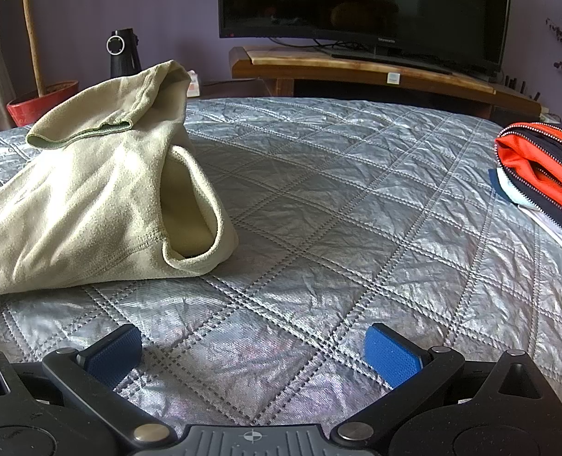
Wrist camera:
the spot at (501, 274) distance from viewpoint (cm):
17.9
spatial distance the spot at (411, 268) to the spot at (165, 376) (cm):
13.8
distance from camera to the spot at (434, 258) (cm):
19.0
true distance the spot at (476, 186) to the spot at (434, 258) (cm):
13.3
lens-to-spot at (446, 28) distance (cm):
89.7
